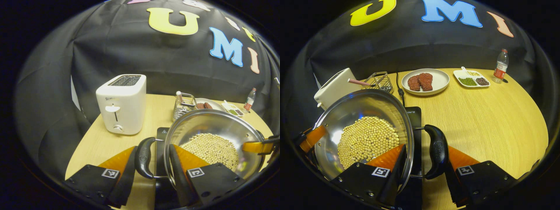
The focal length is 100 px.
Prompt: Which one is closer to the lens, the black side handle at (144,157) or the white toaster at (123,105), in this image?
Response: black side handle

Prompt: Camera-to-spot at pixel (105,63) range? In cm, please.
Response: 51.8

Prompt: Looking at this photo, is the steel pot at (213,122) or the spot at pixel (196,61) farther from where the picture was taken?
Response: spot at pixel (196,61)

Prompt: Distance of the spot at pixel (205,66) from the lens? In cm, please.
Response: 45.0

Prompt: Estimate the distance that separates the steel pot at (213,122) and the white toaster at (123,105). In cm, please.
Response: 26.5

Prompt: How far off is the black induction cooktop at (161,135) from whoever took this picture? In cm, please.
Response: 25.7

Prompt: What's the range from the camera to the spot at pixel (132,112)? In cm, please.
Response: 26.9

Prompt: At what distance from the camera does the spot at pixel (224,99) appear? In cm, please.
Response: 53.9

